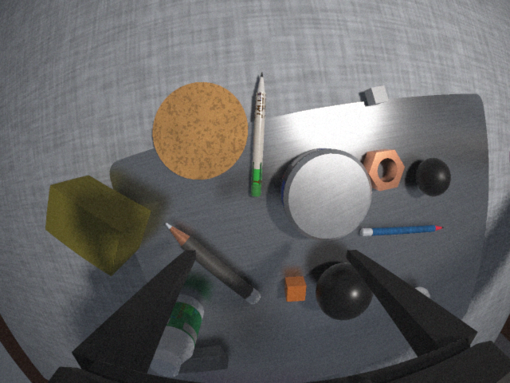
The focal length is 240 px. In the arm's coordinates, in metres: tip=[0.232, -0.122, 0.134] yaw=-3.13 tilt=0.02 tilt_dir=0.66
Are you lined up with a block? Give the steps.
Block: pixel (295, 289)
Spot straight below the gripper: (267, 217)
Offset right in the image: about 0.031 m
Offset up in the image: about -0.073 m
Image right, in the arm's axes = (cos(yaw), sin(yaw)) = (cos(-3.13), sin(-3.13)) = (-1.000, -0.012)
Image up, in the arm's axes = (-sin(yaw), cos(yaw)) = (0.012, -1.000)
Move = offset right * image right + offset up * image up = 0.031 * (-1.000, -0.012) + (-0.073) * (0.012, -1.000) = (-0.032, 0.073) m
New position = tip + move = (0.232, -0.122) + (-0.032, 0.073) = (0.200, -0.049) m
Distance to move = sqrt((-0.032)^2 + 0.073^2) = 0.080 m
Lined up (within 0.02 m)? 0.080 >= 0.02, so no
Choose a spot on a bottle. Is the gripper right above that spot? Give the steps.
Bottle: pixel (178, 337)
Spot straight below the gripper: (267, 217)
Offset right in the image: about -0.086 m
Offset up in the image: about -0.106 m
Image right, in the arm's axes = (cos(yaw), sin(yaw)) = (cos(-3.13), sin(-3.13)) = (-1.000, -0.012)
Image up, in the arm's axes = (-sin(yaw), cos(yaw)) = (0.012, -1.000)
Move = offset right * image right + offset up * image up = -0.086 * (-1.000, -0.012) + (-0.106) * (0.012, -1.000) = (0.085, 0.107) m
New position = tip + move = (0.232, -0.122) + (0.085, 0.107) = (0.317, -0.015) m
Distance to move = sqrt(0.085^2 + 0.107^2) = 0.137 m
Lined up (within 0.02 m)? 0.137 >= 0.02, so no
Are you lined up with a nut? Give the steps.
Nut: pixel (391, 171)
Spot straight below the gripper: (267, 217)
Offset right in the image: about 0.130 m
Offset up in the image: about 0.054 m
Image right, in the arm's axes = (cos(yaw), sin(yaw)) = (cos(-3.13), sin(-3.13)) = (-1.000, -0.012)
Image up, in the arm's axes = (-sin(yaw), cos(yaw)) = (0.012, -1.000)
Move = offset right * image right + offset up * image up = 0.130 * (-1.000, -0.012) + 0.054 * (0.012, -1.000) = (-0.129, -0.056) m
New position = tip + move = (0.232, -0.122) + (-0.129, -0.056) = (0.103, -0.178) m
Distance to move = sqrt((-0.129)^2 + (-0.056)^2) = 0.141 m
Lined up (within 0.02 m)? 0.141 >= 0.02, so no
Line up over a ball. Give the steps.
Ball: pixel (343, 292)
Spot straight below the gripper: (267, 217)
Offset right in the image: about 0.070 m
Offset up in the image: about -0.056 m
Image right, in the arm's axes = (cos(yaw), sin(yaw)) = (cos(-3.13), sin(-3.13)) = (-1.000, -0.012)
Image up, in the arm's axes = (-sin(yaw), cos(yaw)) = (0.012, -1.000)
Move = offset right * image right + offset up * image up = 0.070 * (-1.000, -0.012) + (-0.056) * (0.012, -1.000) = (-0.071, 0.055) m
New position = tip + move = (0.232, -0.122) + (-0.071, 0.055) = (0.161, -0.067) m
Distance to move = sqrt((-0.071)^2 + 0.055^2) = 0.090 m
Lined up already (within 0.02 m)? 0.090 >= 0.02, so no
